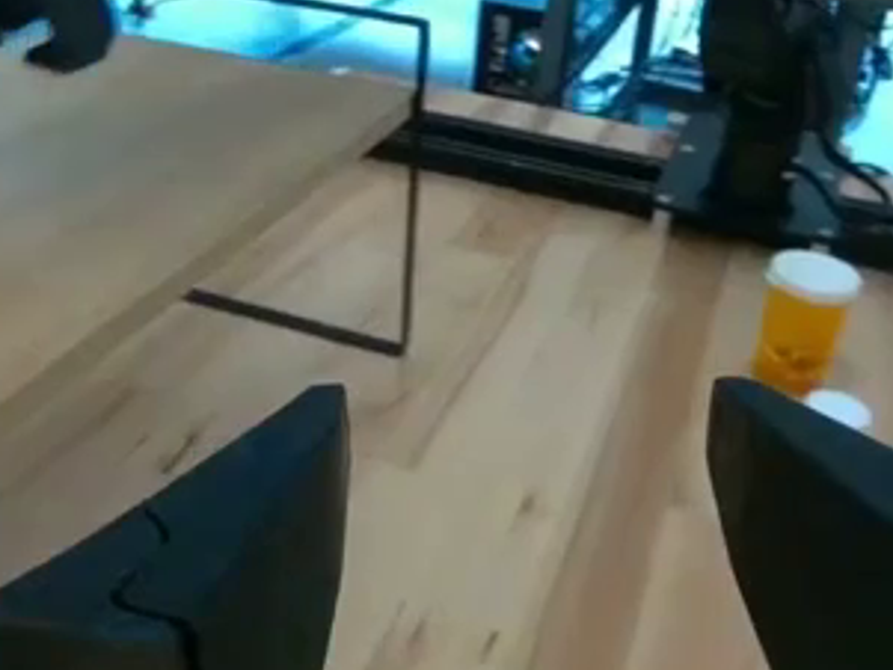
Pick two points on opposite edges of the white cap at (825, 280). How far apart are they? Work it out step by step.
Physical span ≈ 4.4 cm
Opposite edges: (772, 259), (854, 292)
Span in the image = √((854 - 772)² + (292 - 259)²) = 88 px
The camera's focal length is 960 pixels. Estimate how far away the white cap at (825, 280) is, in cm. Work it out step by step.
Distance from the camera = focal length × physical span / span in the image = 960 × 4.4 / 88 = 48.0 cm
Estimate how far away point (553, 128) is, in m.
0.82
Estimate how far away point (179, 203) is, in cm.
32.9
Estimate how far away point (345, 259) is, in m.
0.61
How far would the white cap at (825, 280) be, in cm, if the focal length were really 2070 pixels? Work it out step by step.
Distance from the camera = focal length × physical span / span in the image = 2070 × 4.4 / 88 = 103.5 cm
